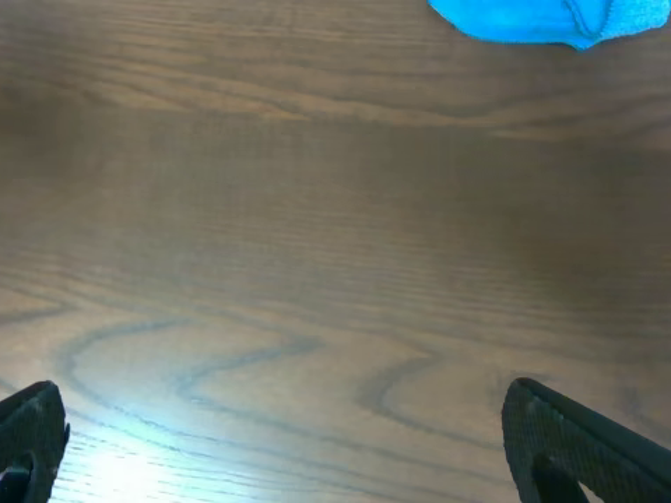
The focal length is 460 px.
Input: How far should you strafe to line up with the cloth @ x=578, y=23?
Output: Maybe 23.1 centimetres right.
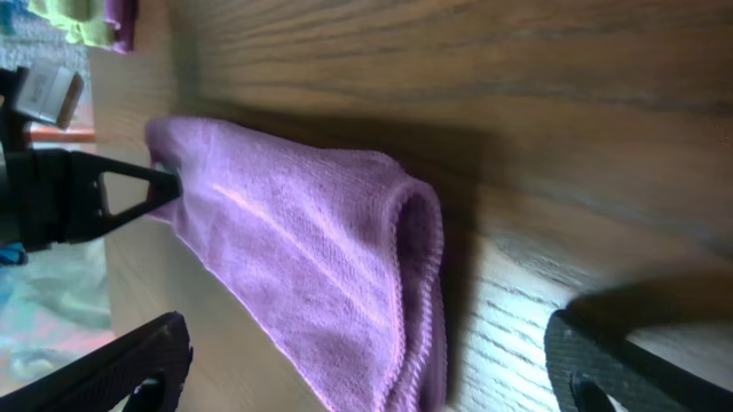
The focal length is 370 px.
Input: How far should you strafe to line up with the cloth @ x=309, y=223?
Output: Maybe 2.2 centimetres left.
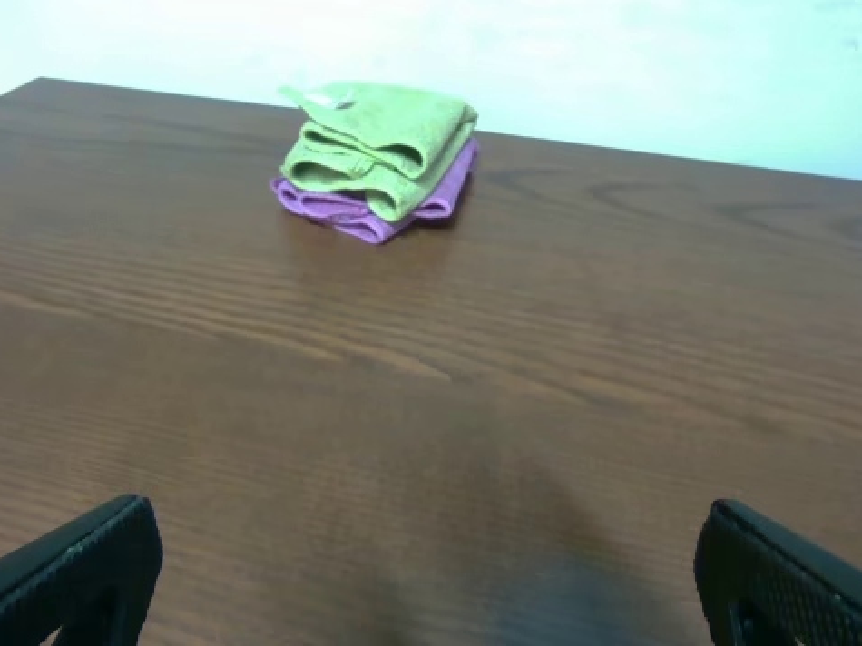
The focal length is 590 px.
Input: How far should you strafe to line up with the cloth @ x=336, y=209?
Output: Maybe 6.3 centimetres left.
